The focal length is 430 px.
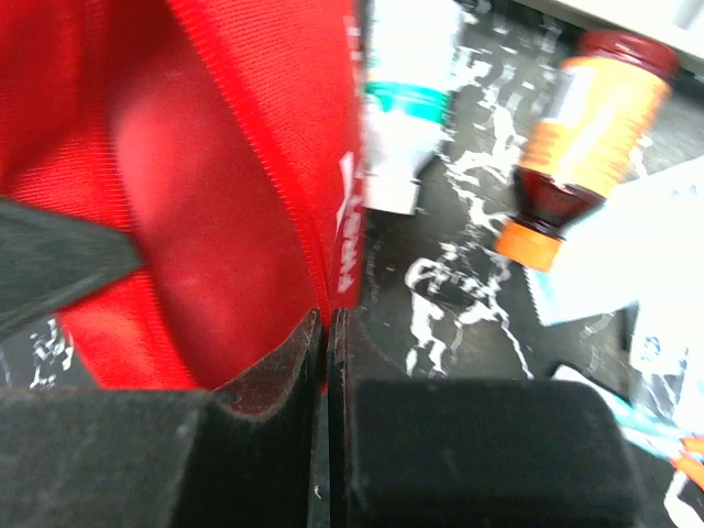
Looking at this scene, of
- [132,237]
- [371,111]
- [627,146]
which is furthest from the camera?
[371,111]

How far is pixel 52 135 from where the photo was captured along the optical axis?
11.0 centimetres

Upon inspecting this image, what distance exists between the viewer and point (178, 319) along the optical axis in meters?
0.142

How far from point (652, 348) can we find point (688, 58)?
0.407 ft

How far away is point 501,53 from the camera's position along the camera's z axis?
0.719 feet

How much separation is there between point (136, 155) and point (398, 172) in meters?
0.126

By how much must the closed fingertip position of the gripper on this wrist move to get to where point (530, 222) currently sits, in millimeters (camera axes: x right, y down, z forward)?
(89, -37, 46)

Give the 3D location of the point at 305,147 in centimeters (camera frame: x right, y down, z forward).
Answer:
(-1.1, -2.9, 10.3)

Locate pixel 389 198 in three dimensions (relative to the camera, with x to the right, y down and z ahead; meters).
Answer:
(0.019, -0.035, 0.216)

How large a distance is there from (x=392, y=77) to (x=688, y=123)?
0.137 metres

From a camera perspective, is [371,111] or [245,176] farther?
[371,111]

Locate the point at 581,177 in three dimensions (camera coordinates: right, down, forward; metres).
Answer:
(0.094, -0.037, 0.177)

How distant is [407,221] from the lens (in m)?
0.248

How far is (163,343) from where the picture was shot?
0.454 feet

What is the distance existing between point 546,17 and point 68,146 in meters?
0.215

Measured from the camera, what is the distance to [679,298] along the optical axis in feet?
0.631

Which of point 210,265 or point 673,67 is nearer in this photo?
point 210,265

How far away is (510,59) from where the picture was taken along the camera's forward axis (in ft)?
0.715

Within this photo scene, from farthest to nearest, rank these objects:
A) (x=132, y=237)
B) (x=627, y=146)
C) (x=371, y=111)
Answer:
(x=371, y=111)
(x=627, y=146)
(x=132, y=237)

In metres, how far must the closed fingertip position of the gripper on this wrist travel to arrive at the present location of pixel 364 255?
0.113

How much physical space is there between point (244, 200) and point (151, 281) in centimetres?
3.8

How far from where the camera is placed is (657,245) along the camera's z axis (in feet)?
0.665

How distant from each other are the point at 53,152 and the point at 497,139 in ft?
0.638

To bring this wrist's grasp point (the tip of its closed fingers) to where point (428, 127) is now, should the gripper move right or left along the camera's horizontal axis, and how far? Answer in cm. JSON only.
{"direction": "right", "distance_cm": 4.3}

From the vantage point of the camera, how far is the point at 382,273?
25.7 cm

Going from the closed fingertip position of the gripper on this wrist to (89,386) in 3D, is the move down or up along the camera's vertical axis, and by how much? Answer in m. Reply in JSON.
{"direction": "down", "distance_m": 0.083}
